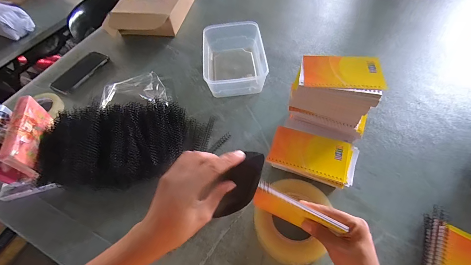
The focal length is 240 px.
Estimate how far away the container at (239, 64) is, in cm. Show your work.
Opposite edges: (235, 22), (235, 96)
True size ~ 20.1 cm
Size in the image = 96 - 22 = 74 px
Distance from the camera = focal length * true size / size in the image = 240 * 20.1 / 74 = 65.2 cm
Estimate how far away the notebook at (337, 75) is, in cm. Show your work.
Opposite edges: (300, 70), (383, 73)
True size ~ 14.7 cm
Size in the image = sqrt((383 - 300)**2 + (73 - 70)**2) = 83 px
Distance from the camera = focal length * true size / size in the image = 240 * 14.7 / 83 = 42.5 cm
